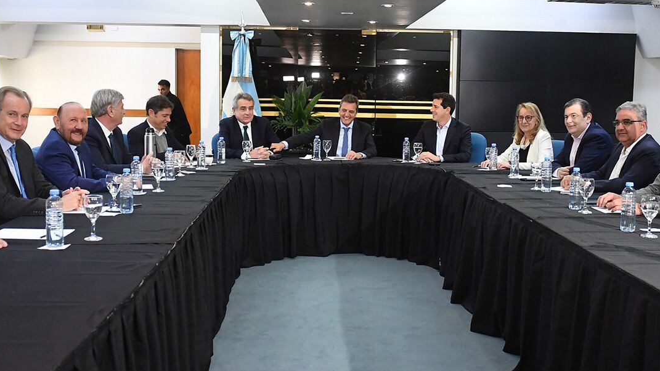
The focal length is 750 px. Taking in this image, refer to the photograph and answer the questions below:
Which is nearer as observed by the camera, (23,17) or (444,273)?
(444,273)

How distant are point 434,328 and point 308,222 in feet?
7.03

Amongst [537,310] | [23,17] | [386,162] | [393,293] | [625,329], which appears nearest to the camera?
[625,329]

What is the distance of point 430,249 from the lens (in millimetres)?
5936

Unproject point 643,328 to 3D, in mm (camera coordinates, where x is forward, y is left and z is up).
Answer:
(2370, -994, -451)

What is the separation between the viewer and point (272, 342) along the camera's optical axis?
4040 millimetres

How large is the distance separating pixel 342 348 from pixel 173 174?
1987 millimetres

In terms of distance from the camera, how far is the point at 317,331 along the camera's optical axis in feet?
13.9

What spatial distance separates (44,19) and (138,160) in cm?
511

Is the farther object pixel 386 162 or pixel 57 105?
pixel 57 105

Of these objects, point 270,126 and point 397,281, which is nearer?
point 397,281

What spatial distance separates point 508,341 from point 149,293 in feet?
7.01

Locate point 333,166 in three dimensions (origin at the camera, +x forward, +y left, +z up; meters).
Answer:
(6.26, -0.03, 0.16)

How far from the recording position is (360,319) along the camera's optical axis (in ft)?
14.7

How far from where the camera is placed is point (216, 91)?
31.5 feet

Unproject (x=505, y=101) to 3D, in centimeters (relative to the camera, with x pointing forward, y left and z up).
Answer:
(943, -221, 105)

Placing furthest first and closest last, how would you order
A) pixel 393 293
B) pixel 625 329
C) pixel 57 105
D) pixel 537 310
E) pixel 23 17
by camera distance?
pixel 57 105, pixel 23 17, pixel 393 293, pixel 537 310, pixel 625 329

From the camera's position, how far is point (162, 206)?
3892 mm

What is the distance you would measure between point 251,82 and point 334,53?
116cm

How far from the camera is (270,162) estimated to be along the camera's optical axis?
628cm

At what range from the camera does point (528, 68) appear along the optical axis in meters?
9.39

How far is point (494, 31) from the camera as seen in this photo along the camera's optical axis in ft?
30.6

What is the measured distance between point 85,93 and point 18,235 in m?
10.7
